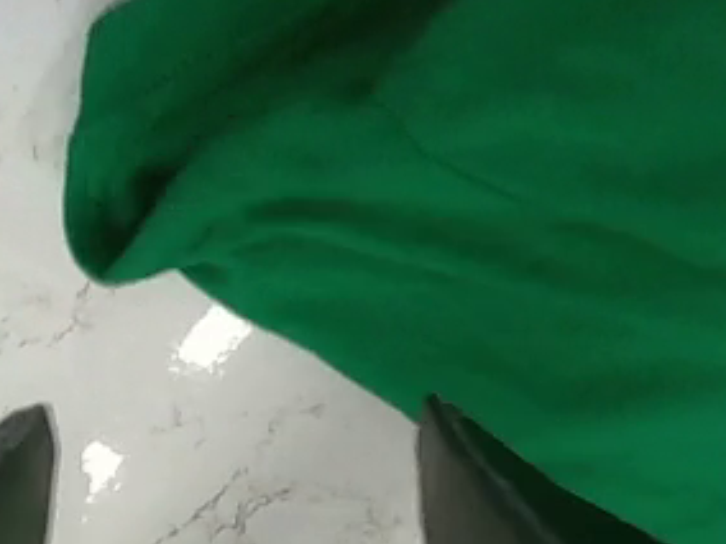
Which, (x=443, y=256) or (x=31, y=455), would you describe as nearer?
(x=31, y=455)

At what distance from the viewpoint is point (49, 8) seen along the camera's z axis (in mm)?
196

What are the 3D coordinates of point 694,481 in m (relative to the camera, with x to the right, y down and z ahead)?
(0.085, 0.055, 0.271)

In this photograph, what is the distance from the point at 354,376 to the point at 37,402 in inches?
3.14

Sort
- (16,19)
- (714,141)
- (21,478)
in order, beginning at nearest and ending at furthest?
(21,478) → (16,19) → (714,141)

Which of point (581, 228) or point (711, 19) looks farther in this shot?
point (581, 228)

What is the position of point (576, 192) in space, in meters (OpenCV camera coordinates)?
(0.044, -0.017, 0.218)

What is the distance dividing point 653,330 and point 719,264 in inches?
0.85

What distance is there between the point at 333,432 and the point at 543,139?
0.10 metres

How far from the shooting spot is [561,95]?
0.675 feet

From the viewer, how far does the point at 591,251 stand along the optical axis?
22.9 cm

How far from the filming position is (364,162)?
0.20 meters

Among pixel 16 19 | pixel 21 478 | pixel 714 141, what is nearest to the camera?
pixel 21 478

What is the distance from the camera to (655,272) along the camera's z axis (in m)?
0.23

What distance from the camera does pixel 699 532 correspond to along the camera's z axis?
0.28 m

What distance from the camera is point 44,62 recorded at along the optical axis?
202 millimetres

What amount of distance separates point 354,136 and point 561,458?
106 mm

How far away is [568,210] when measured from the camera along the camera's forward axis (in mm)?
221

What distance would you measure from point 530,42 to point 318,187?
0.05 m

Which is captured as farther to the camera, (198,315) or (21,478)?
(198,315)

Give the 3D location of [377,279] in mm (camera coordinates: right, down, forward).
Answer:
(3, 2, 229)

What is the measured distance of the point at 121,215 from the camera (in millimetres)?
210
